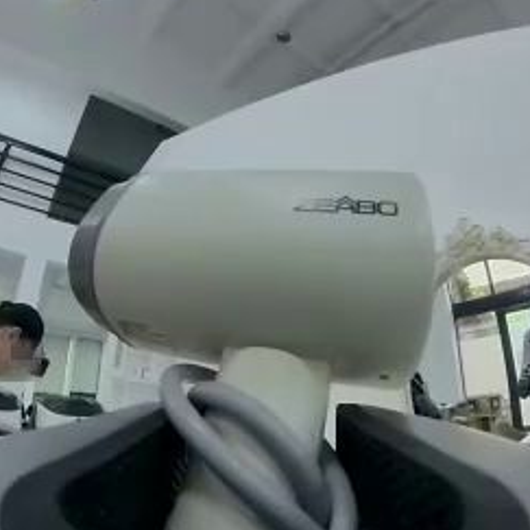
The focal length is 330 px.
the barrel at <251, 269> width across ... 5.1 centimeters.
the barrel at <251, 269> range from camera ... 8.7 centimeters.
